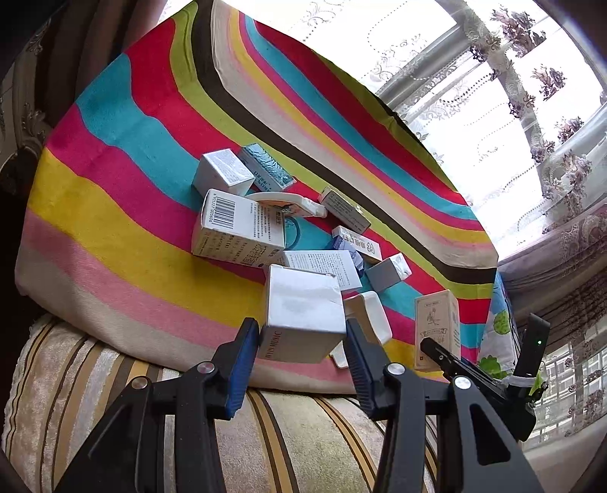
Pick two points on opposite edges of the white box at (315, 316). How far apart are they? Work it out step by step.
Physical span ≈ 3.7 cm
Endpoints: (265, 311), (344, 320)
Apparent span = sqrt((344 - 265)^2 + (320 - 311)^2) = 80 px
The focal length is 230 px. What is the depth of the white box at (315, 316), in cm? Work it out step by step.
Distance = focal length * physical span / apparent span = 230 * 3.7 / 80 = 10.6 cm
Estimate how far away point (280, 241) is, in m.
0.183
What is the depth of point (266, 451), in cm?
9.8
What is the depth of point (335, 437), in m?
0.131
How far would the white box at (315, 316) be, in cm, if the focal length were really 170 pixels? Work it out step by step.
Distance = focal length * physical span / apparent span = 170 * 3.7 / 80 = 7.9 cm
